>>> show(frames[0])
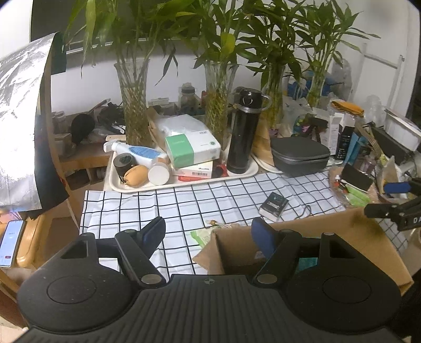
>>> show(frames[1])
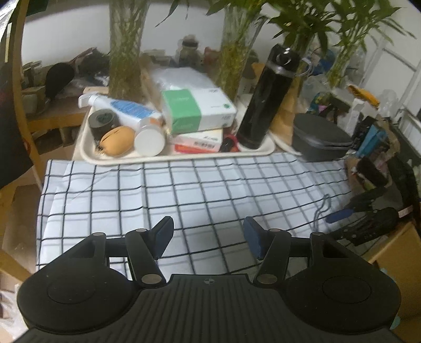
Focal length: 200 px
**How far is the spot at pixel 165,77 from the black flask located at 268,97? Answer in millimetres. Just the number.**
245

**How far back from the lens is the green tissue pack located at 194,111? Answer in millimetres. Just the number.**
345

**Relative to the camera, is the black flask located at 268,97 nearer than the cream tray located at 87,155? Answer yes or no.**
No

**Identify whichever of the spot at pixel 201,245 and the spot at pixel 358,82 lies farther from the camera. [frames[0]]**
spot at pixel 358,82

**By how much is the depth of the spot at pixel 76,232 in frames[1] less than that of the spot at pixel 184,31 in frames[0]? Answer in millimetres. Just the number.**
233

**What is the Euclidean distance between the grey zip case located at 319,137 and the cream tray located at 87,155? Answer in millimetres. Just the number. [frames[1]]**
512

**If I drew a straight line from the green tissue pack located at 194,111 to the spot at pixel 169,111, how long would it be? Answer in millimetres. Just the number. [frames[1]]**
46

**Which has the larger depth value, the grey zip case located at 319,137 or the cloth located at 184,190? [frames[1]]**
grey zip case

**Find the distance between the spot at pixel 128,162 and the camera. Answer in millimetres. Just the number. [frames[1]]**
324

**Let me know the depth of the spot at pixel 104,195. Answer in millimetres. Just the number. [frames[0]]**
449

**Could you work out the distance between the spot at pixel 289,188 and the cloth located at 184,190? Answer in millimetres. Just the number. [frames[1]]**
224

